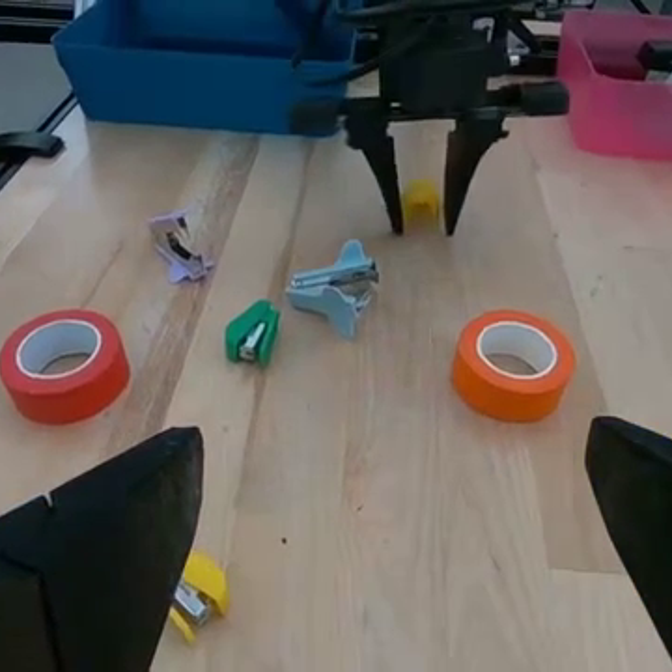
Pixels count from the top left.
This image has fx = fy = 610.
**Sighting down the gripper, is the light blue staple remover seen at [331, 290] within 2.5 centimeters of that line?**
No

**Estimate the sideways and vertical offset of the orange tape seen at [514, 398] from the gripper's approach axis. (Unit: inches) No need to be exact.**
Right: 3 inches, then down: 3 inches

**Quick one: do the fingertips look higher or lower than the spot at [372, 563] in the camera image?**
Higher

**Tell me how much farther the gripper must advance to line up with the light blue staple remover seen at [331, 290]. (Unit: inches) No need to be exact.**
About 9 inches

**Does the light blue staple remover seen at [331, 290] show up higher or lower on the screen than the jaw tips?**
Higher

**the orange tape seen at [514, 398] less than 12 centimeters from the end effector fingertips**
No

